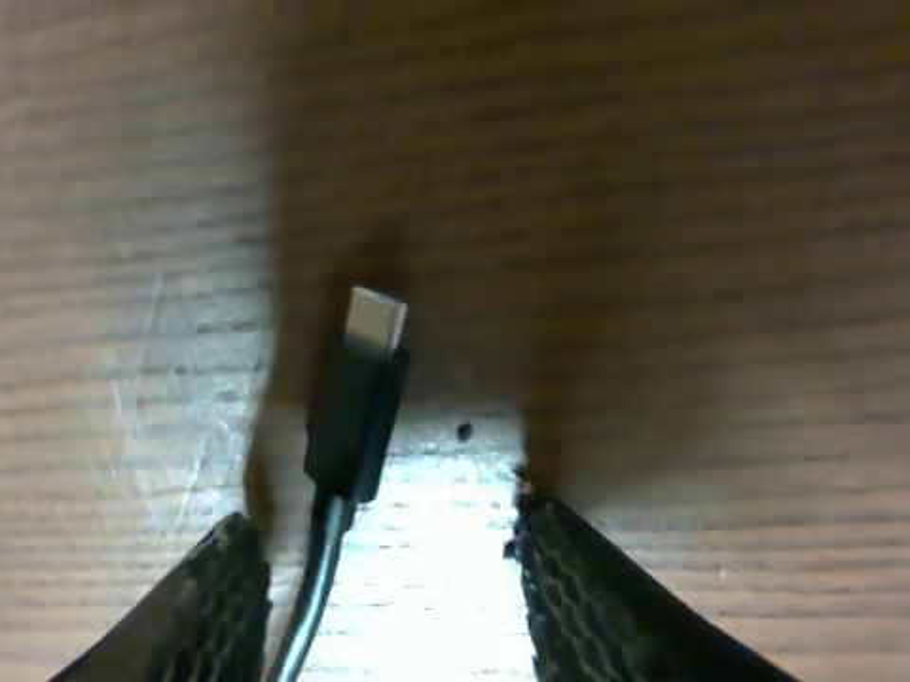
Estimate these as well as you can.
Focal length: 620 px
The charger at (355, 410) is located three centimetres from the end effector's fingertips.
